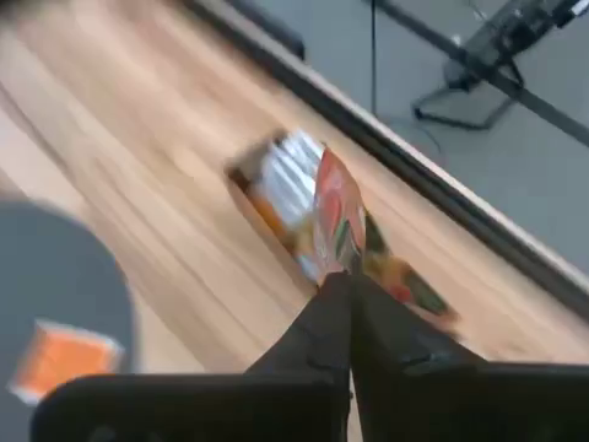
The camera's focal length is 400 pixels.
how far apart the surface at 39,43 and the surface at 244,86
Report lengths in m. About 0.279 m apart.
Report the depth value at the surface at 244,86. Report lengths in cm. It's about 48.4 cm away.
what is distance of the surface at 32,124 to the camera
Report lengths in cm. Roughly 47.4 cm from the viewpoint.
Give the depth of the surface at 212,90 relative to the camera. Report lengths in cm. I'd estimate 48.4 cm.
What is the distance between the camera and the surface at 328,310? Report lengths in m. I'd say 0.080 m.
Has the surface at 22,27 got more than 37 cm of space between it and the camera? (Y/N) Y
